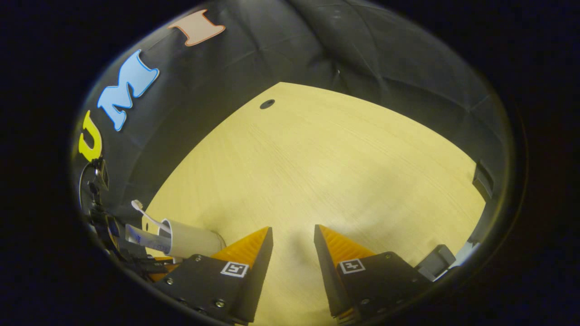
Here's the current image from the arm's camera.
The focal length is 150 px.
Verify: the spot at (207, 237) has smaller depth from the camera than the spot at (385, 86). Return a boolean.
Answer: True
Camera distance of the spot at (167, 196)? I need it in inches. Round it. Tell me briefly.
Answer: Relative to the camera, the spot at (167, 196) sits at a depth of 17 in.
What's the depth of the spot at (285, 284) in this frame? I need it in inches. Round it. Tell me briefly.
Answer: The spot at (285, 284) sits 6 in from the camera.
